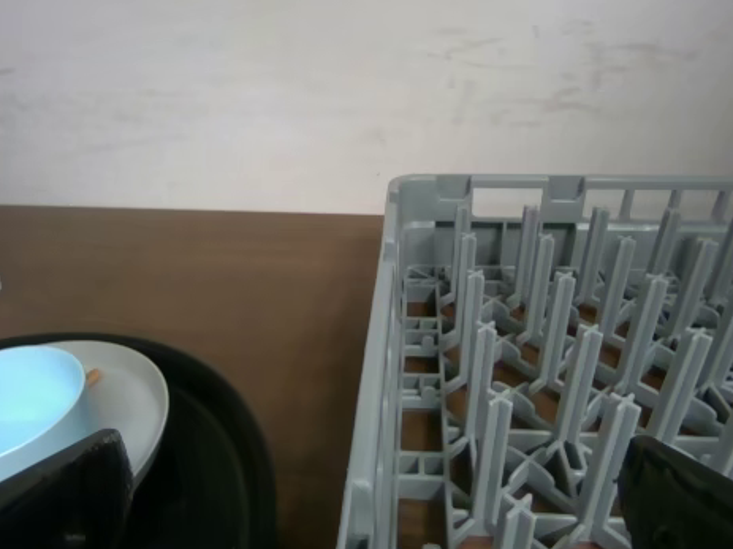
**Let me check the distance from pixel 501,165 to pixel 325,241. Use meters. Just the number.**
0.217

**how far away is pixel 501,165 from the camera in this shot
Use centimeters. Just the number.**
58.0

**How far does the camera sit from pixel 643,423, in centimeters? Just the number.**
31.6

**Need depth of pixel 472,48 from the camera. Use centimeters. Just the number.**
52.6

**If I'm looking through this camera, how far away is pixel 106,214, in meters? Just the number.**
0.658

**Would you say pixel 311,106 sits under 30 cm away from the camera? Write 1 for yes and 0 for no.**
0

